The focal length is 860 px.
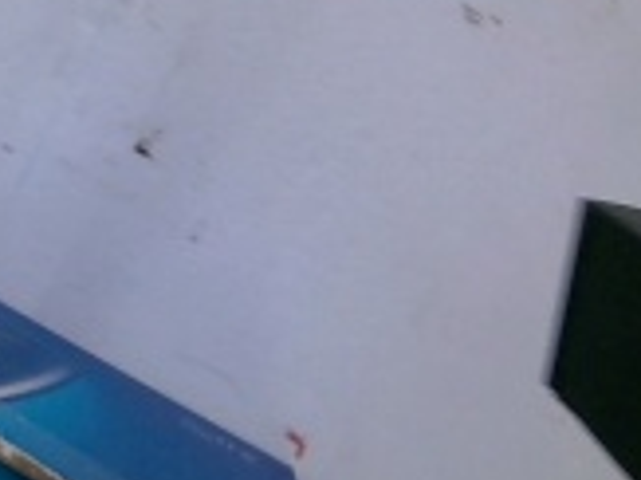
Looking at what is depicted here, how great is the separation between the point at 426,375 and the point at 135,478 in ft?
0.574

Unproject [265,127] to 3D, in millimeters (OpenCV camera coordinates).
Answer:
(-24, -46, 357)

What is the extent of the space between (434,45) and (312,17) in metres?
0.050

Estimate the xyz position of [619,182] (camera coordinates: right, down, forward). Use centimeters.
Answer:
(11.5, -2.3, 37.5)

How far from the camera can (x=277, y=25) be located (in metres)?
0.358

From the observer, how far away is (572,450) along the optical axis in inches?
14.60

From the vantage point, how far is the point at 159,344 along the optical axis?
1.147 ft

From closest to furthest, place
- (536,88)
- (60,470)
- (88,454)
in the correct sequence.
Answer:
1. (60,470)
2. (88,454)
3. (536,88)

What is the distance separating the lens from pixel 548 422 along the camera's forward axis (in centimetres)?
37.0

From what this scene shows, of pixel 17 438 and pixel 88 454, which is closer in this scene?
pixel 17 438

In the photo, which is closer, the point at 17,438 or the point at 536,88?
the point at 17,438

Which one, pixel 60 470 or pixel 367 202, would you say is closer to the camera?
pixel 60 470

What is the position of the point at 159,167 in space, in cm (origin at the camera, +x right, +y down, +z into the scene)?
(-6.7, -3.0, 35.1)

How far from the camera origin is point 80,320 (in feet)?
1.133

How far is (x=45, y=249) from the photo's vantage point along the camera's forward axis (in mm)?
344

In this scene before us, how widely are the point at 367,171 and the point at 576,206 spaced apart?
8.3cm

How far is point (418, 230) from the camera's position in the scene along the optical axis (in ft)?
1.195

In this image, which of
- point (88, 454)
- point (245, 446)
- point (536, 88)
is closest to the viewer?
point (88, 454)

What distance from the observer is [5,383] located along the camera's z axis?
0.222 m

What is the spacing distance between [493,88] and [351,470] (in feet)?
0.540

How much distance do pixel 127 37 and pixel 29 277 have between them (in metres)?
0.109

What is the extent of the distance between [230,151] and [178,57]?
0.045 metres

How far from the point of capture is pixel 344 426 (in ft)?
1.180
